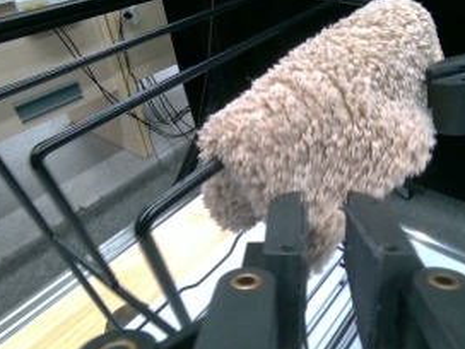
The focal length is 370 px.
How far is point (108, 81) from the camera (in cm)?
133.0
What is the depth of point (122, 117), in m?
1.513
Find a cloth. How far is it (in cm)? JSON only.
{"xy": [334, 125], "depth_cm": 13.7}
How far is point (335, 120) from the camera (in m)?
0.138
